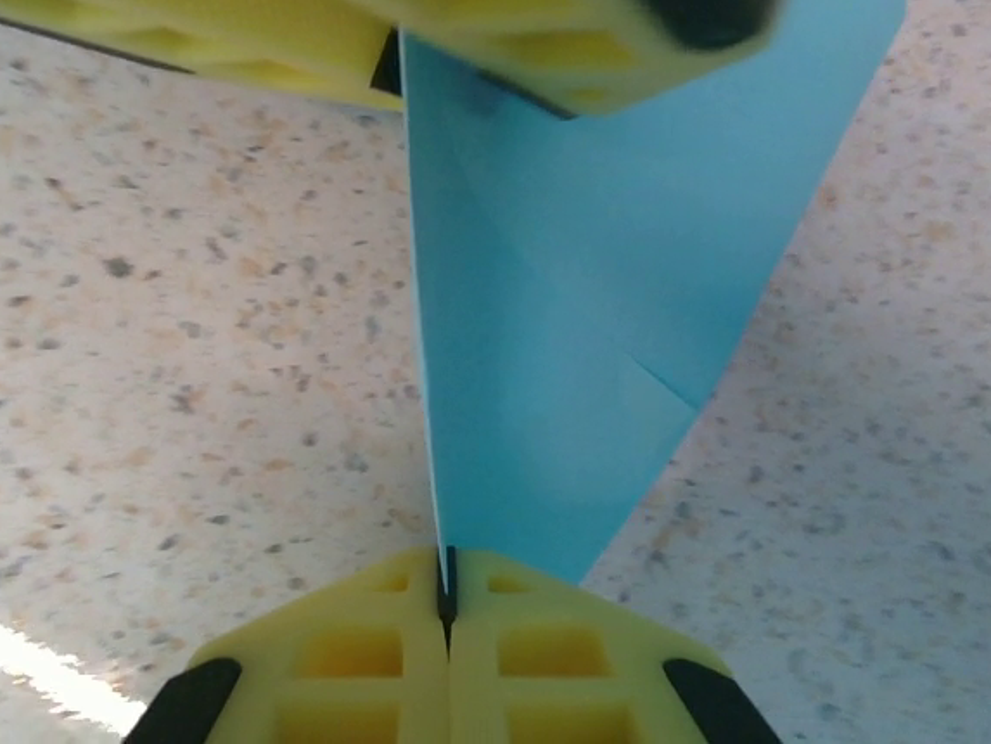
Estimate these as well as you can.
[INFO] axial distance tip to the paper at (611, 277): 4.5 cm
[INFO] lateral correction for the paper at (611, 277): right
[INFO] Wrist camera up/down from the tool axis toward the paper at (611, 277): up
